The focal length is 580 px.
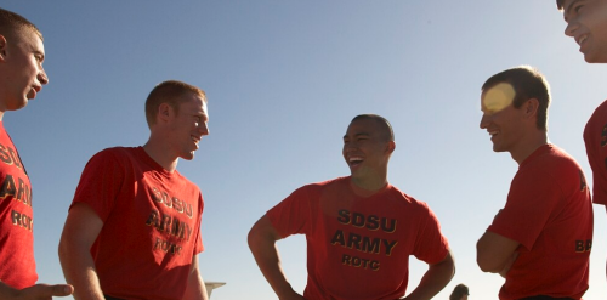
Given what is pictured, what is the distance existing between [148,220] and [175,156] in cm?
76

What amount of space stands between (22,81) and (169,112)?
5.01 feet

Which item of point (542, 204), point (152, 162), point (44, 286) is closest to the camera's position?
point (44, 286)

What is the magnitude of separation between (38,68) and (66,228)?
0.98 metres

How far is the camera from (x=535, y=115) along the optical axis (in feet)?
13.1

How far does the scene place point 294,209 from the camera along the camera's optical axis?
5.05 metres

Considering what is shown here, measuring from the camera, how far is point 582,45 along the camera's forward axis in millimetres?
3037

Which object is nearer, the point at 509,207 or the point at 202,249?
the point at 509,207

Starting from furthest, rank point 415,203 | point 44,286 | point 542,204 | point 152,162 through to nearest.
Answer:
1. point 415,203
2. point 152,162
3. point 542,204
4. point 44,286

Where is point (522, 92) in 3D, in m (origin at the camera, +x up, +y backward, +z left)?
(0.39, -3.99, -1.51)

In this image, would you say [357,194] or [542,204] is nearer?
[542,204]

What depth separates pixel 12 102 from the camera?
3157 mm

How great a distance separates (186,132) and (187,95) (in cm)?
34

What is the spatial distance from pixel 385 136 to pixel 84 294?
312 centimetres

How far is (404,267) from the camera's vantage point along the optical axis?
4.85 metres

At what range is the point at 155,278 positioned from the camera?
3884 mm

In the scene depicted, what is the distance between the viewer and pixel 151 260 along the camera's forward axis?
3884 millimetres

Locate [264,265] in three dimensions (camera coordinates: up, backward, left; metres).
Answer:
(-0.99, -4.94, 0.34)

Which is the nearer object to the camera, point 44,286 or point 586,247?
point 44,286

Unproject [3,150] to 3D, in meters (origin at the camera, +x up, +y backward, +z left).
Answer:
(0.00, -2.91, 1.53)

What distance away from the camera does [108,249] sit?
12.6 feet

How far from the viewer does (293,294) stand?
15.5ft

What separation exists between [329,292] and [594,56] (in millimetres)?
2668
